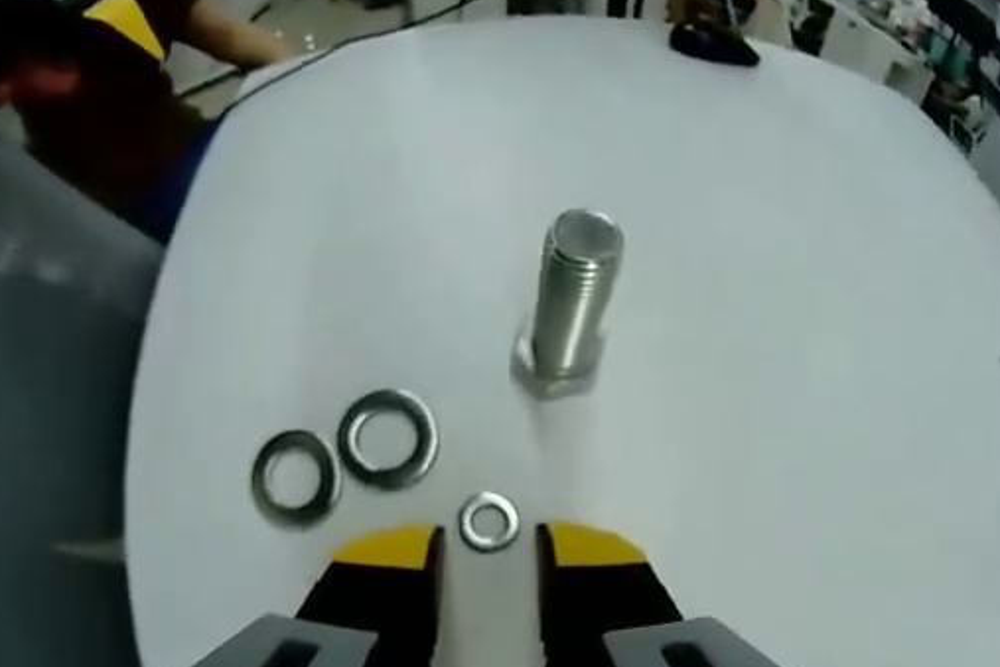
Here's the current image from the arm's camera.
Question: Scanning this image left to right, as in English, would you reach the large washers @ 294,474 before or after the centre?
(1) before (2) after
Answer: 1

Question: Suppose the small washer @ 488,521 stays put and the large washers @ 294,474 gets nudged toward it. Seen from the camera, does the large washers @ 294,474 slide right or left?
(1) left (2) right
Answer: 2

Question: After a quarter turn clockwise of the image, which of the bolt @ 569,306 or the small washer @ 488,521 lies closer to the left edge?
(1) the small washer (2) the bolt
Answer: 1

